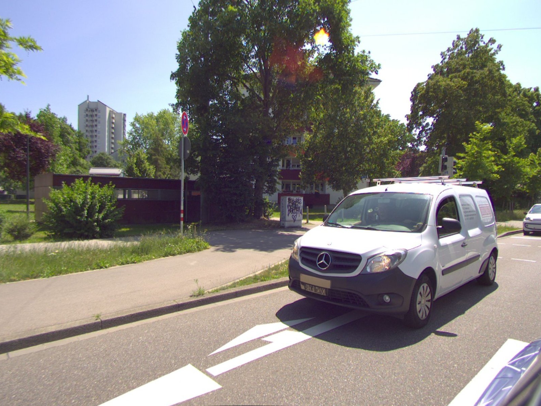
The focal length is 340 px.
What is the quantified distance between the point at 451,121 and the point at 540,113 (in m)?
32.0

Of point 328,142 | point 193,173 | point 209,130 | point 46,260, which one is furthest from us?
point 328,142

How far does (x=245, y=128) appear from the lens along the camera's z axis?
14270 millimetres

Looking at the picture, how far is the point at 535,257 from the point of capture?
9.40 m

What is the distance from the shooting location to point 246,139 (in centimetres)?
1373

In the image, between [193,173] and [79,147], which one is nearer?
[193,173]

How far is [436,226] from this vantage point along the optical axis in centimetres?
450

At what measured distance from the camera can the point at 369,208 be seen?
6.36 meters

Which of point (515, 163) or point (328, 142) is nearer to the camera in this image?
point (328, 142)

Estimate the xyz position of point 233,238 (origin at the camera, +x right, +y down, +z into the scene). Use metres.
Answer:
(-1.23, 1.11, 10.95)

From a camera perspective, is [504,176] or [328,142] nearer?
[328,142]

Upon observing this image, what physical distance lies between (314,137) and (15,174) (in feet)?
74.4

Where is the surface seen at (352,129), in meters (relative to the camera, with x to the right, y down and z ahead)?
(6.06, -5.30, 25.53)

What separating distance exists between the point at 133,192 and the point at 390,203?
13022 millimetres

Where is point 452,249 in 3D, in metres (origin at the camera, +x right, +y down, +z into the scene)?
(2.42, 0.60, 4.69)

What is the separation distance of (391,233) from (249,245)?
18.1 feet

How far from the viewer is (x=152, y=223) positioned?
16.3 m

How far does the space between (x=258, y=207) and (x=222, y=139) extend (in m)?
3.55

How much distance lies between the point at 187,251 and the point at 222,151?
8848 mm

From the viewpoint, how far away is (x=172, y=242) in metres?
8.36

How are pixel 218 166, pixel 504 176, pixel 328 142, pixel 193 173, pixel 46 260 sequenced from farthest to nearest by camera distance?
pixel 504 176
pixel 328 142
pixel 193 173
pixel 218 166
pixel 46 260

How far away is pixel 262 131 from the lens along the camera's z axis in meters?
15.5

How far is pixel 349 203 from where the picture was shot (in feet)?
19.0
